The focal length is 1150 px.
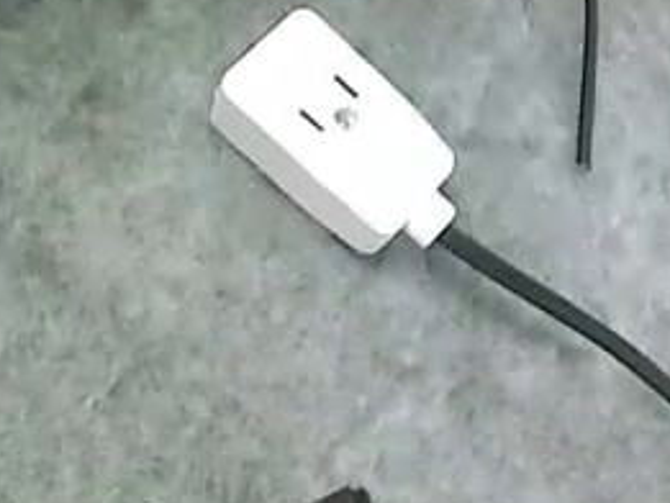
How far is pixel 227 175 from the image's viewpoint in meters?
0.266

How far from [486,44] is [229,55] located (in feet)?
0.238

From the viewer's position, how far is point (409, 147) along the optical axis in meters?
0.264

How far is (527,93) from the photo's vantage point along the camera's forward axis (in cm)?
31.0

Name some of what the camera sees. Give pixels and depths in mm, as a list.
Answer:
- outlet socket (329,129): 258 mm

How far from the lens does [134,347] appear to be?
24.7 centimetres

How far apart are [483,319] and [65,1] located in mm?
119

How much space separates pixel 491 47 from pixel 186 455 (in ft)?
0.447

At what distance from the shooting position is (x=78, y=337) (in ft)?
0.799

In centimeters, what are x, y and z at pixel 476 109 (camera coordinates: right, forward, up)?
(3.7, 30.1, 3.7)

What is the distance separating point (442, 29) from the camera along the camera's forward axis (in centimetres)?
30.3

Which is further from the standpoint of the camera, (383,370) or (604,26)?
(604,26)

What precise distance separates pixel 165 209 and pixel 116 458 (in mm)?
55

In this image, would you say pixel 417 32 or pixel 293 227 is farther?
pixel 417 32

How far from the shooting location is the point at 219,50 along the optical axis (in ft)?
0.899

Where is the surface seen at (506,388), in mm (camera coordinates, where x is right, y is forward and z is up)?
(42, 283, -34)

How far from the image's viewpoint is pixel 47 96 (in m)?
0.254

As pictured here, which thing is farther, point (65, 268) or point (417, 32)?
point (417, 32)
